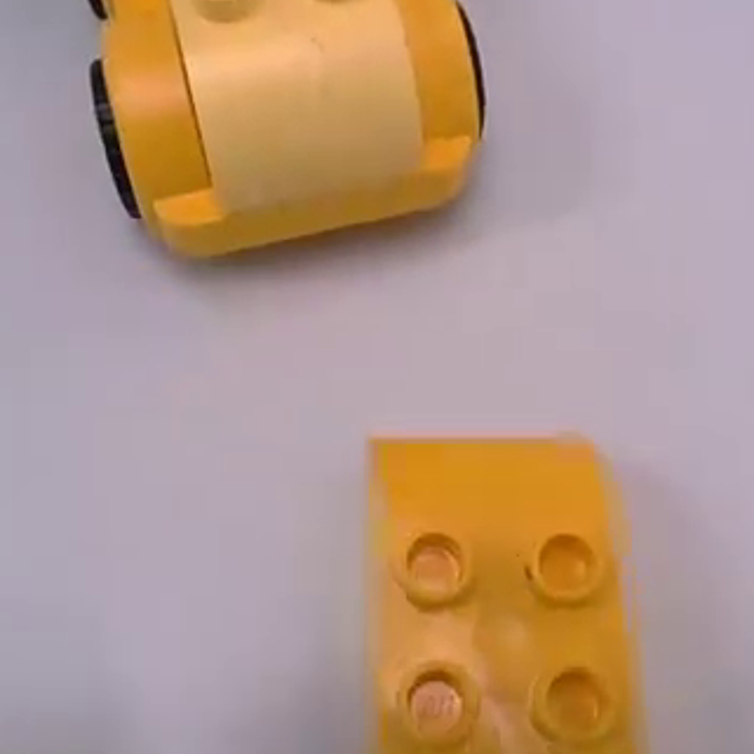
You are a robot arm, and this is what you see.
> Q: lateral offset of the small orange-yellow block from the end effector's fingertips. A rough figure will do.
1 cm right
